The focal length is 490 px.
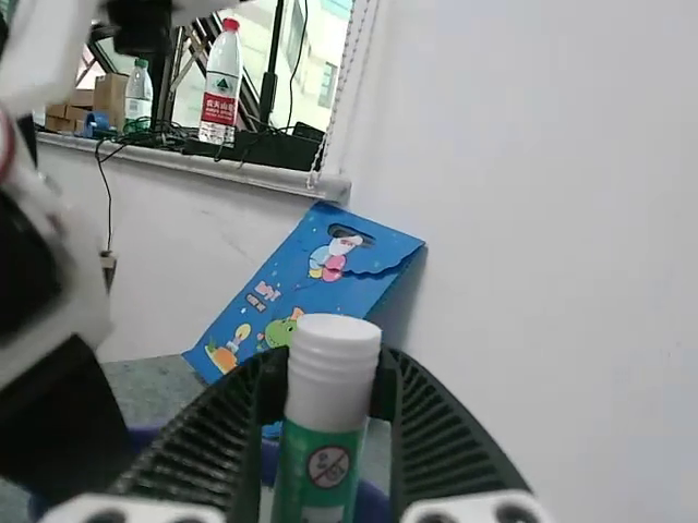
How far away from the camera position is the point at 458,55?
51.1 cm

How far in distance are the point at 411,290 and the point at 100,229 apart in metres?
1.01

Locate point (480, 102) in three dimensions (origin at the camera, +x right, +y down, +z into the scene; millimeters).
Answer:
(119, -158, 489)

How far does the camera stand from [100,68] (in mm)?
1957

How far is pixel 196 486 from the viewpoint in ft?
0.26

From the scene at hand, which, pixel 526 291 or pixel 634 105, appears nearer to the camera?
pixel 634 105

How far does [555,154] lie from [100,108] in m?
1.34

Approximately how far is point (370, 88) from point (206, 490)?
0.57 meters

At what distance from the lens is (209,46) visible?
1.41 metres

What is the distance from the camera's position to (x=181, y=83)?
4.780 feet

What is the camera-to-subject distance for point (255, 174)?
0.71 metres

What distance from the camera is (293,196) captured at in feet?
2.27

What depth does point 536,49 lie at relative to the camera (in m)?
0.45

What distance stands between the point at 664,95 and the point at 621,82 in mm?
36

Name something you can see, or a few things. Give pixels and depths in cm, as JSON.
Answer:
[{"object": "glue stick", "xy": [326, 404], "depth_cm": 11.3}]

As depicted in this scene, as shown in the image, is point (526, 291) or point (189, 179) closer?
point (526, 291)

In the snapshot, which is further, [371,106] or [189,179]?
[189,179]

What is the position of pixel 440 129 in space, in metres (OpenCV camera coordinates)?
(0.084, -0.141, 0.519)
